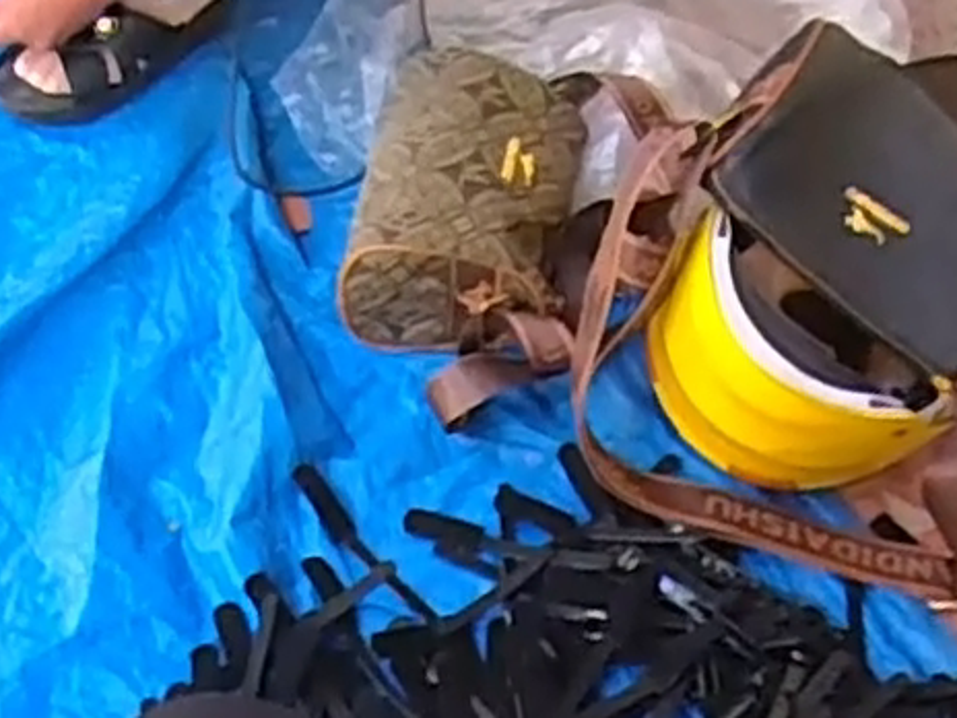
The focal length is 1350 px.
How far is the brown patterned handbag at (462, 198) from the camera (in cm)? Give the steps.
Edge pixels: (454, 46), (454, 349)
Physical size ≈ 22.4 cm
Size in pixels = 349 - 46 = 303 px
Distance = focal length × physical size / size in pixels = 1350 × 22.4 / 303 = 99.8 cm
